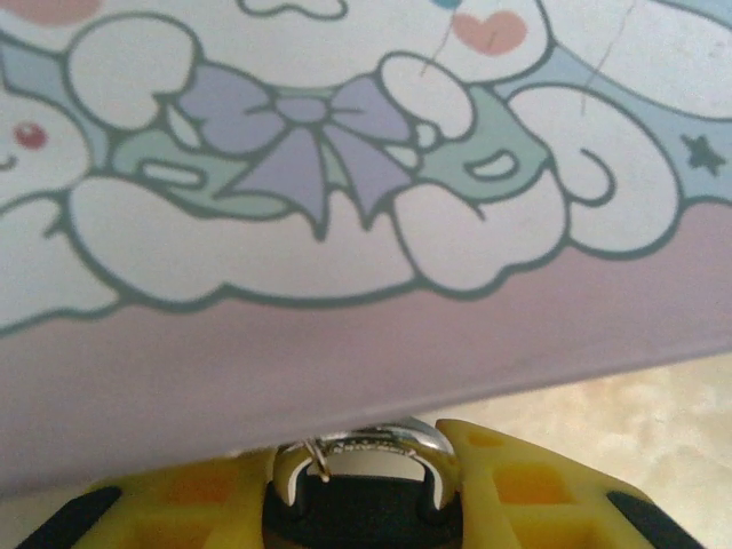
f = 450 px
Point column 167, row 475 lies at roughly 6.6 cm from the camera.
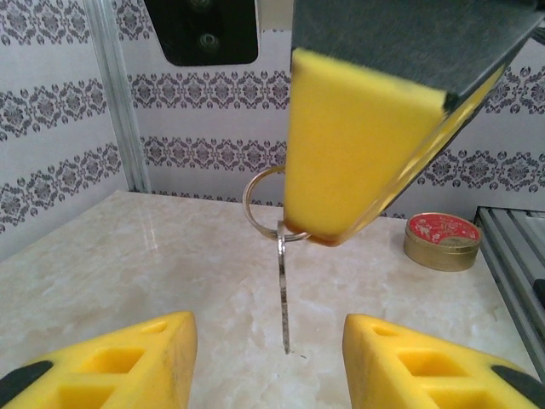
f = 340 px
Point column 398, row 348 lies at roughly 7.1 cm from the camera.
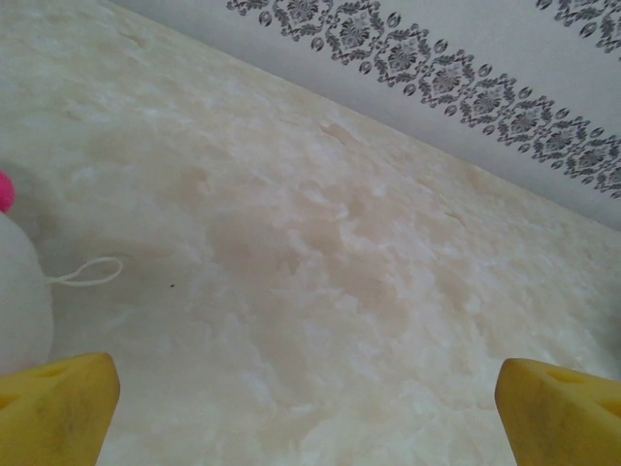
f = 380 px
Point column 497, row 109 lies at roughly 45.3 cm from the camera.
